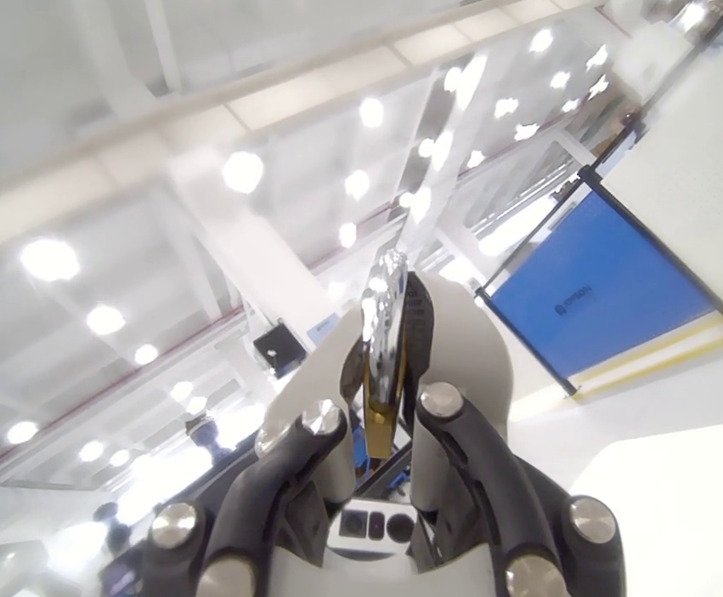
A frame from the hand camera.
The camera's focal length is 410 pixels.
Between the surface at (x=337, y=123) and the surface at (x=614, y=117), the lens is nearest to the surface at (x=337, y=123).
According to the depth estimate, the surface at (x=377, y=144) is 492 cm from the camera.
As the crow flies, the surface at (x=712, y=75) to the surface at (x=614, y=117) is 532 cm.
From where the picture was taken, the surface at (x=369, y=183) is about 535 cm away.
